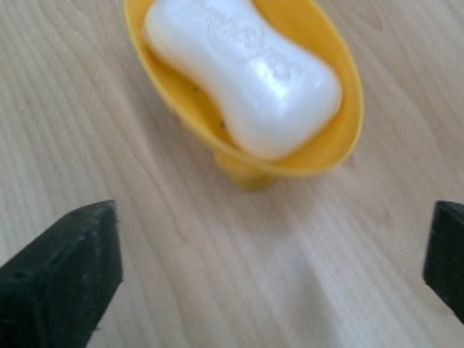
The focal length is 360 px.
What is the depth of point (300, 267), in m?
0.175
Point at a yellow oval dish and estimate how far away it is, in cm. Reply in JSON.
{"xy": [300, 20], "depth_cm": 15.7}
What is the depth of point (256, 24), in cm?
14.6
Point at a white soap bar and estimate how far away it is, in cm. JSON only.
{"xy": [270, 84], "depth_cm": 13.7}
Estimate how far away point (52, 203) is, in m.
0.184
